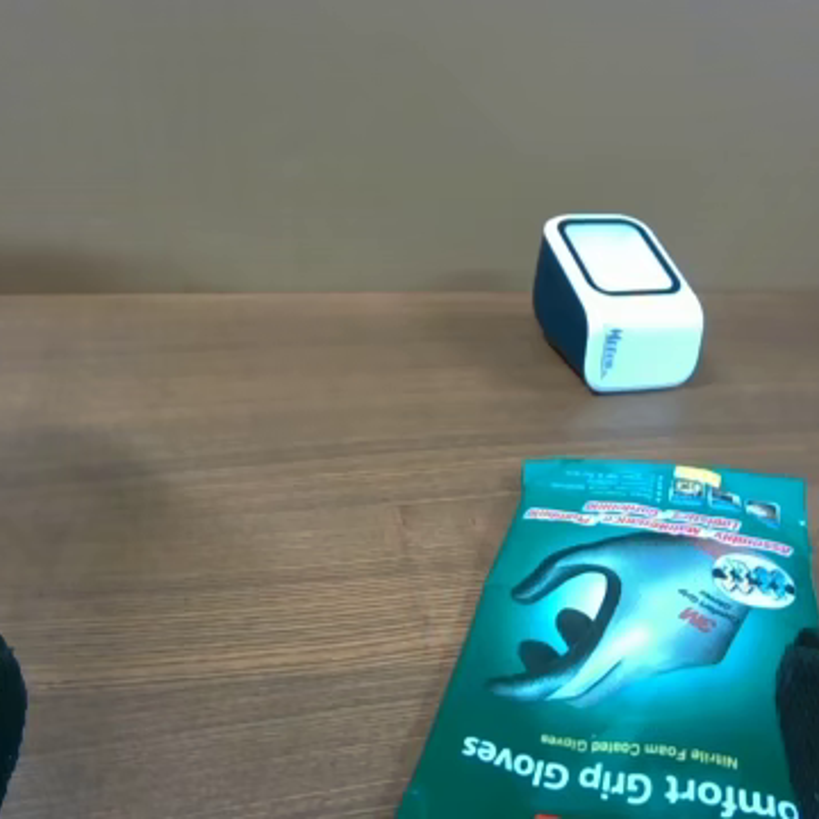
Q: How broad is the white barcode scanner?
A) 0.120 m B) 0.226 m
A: A
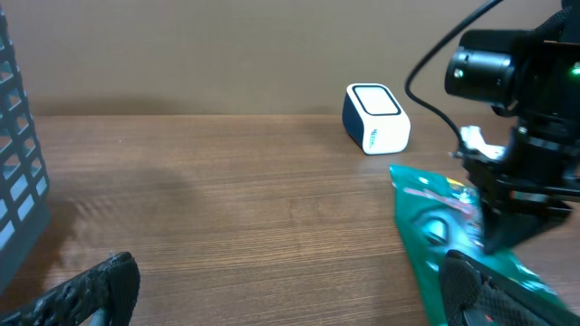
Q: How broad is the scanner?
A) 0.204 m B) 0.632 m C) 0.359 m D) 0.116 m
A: D
